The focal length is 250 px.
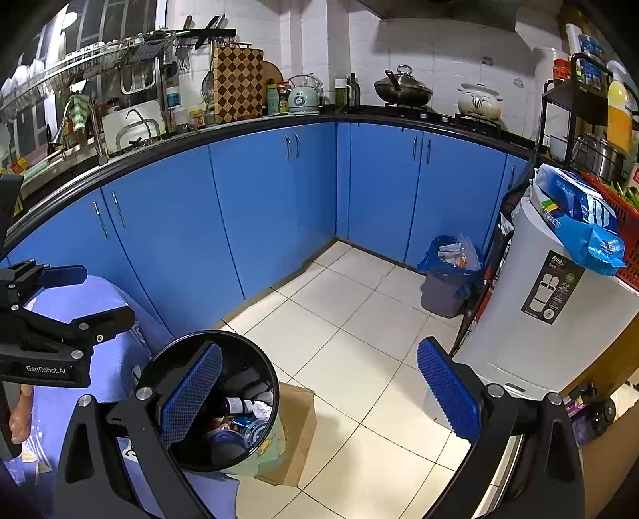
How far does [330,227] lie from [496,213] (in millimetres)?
913

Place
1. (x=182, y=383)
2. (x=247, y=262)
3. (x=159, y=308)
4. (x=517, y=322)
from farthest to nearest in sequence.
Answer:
(x=247, y=262) > (x=159, y=308) > (x=517, y=322) > (x=182, y=383)

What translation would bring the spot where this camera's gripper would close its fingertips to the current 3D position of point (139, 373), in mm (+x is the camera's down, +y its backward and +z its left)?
(115, -141, 267)

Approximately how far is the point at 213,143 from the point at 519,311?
925 mm

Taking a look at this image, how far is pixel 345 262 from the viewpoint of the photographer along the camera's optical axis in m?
1.38

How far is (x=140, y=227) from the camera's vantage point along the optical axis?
0.58 meters

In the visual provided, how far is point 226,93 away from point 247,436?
1.34m

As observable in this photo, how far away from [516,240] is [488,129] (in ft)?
2.96

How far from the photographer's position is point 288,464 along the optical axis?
0.38m

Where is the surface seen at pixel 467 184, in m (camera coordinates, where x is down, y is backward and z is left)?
(-0.366, -0.849, -0.625)

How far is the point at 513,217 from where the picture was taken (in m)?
0.66

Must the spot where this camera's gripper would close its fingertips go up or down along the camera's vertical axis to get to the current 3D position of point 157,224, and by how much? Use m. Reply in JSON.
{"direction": "up", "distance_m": 0.178}

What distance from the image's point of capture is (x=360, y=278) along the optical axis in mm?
1262

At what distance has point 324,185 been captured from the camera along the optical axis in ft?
3.98

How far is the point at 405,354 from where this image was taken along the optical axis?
34.89 inches

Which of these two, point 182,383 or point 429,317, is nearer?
point 182,383

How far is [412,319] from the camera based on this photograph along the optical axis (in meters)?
1.03

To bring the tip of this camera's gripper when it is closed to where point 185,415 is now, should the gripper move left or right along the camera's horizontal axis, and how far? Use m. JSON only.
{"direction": "left", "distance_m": 0.052}

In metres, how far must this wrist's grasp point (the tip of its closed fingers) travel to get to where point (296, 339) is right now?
0.88

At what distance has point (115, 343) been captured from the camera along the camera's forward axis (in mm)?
239

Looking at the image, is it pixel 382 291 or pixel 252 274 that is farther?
pixel 382 291

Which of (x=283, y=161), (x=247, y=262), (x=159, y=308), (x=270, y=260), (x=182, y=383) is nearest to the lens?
(x=182, y=383)

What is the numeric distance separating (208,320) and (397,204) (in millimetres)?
1018

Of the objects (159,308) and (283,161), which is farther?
(283,161)

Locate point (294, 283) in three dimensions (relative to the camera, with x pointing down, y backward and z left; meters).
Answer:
(0.063, -1.240, 0.125)

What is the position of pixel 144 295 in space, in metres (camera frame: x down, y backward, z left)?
(0.081, -0.661, 0.578)

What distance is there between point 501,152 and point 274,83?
1.31 meters
